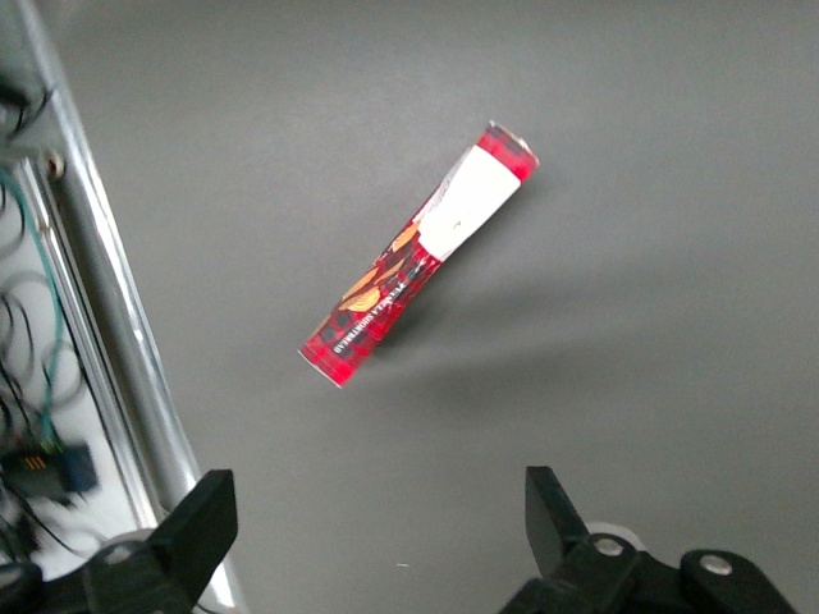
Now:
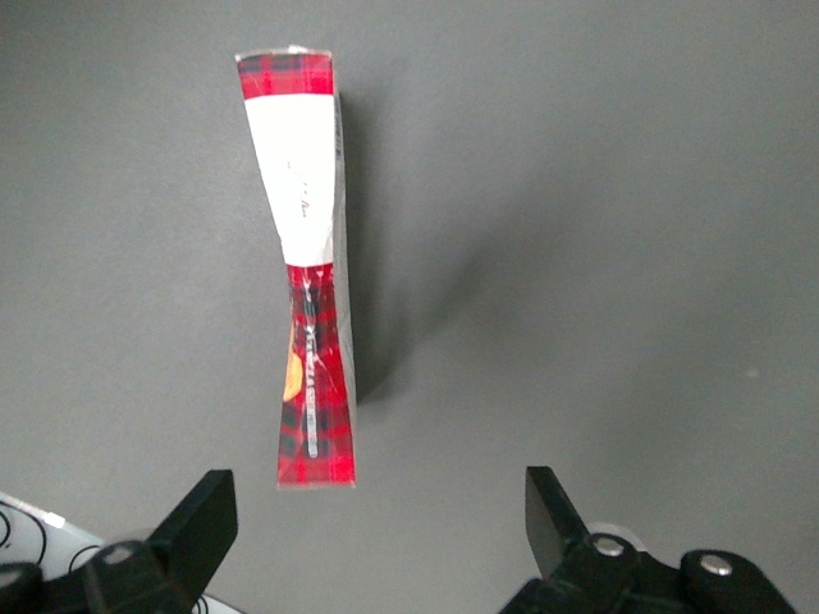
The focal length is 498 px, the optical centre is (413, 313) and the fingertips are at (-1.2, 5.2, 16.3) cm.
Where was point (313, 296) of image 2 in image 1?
[419, 271]
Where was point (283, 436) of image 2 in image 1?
[327, 327]
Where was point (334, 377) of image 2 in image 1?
[387, 321]
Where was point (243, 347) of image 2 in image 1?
[329, 253]
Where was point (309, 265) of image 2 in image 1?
[432, 254]
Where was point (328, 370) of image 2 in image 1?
[388, 314]
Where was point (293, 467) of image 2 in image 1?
[318, 348]
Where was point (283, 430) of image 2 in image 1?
[330, 323]
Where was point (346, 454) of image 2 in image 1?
[352, 366]
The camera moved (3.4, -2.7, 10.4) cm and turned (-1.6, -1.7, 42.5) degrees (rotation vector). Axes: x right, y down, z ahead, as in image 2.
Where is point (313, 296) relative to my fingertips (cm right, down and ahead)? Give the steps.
Same point in image 1: (419, 271)
Lens distortion: small
Corrected for the turn = (419, 271) rotated by (1.6, 1.7, -42.5) degrees = (398, 260)
Parallax in x = 398 - 313 = 85 px
Pixels from centre = 398 - 413 = -15 px
Depth = (focal length * move right - pixels from centre * move ahead) / parallax = (498 * 3.4 - (-15) * 10.4) / 85 = (1693.2 - (-156)) / 85 = 1849.2 / 85 = 21.8 cm
Right of the camera = (x - centre x) * depth / focal length = (313 - 413) * 21.8 / 498 = -4.4 cm
Down from the camera = (y - centre y) * depth / focal length = (296 - 313) * 21.8 / 498 = -0.7 cm
From the fingertips = (right, down, depth) - fingertips = (-4.4, -0.7, 21.8) - (-1.2, 5.2, 16.3) = (-3.2, -5.9, 5.5) cm
Between the fingers? no
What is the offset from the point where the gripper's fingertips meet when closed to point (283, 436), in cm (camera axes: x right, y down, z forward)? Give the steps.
Same point in image 1: (327, 327)
Lens distortion: small
Corrected for the turn = (327, 327) rotated by (1.6, 1.7, -42.5) degrees = (368, 363)
Parallax in x = 368 - 283 = 85 px
Pixels from centre = 368 - 413 = -45 px
Depth = (focal length * move right - pixels from centre * move ahead) / parallax = (498 * 3.4 - (-45) * 10.4) / 85 = (1693.2 - (-468)) / 85 = 2161.2 / 85 = 25.4 cm
Right of the camera = (x - centre x) * depth / focal length = (283 - 413) * 25.4 / 498 = -6.6 cm
Down from the camera = (y - centre y) * depth / focal length = (436 - 313) * 25.4 / 498 = 6.3 cm
From the fingertips = (right, down, depth) - fingertips = (-6.6, 6.3, 25.4) - (-1.2, 5.2, 16.3) = (-5.4, 1.1, 9.1) cm
Between the fingers? no
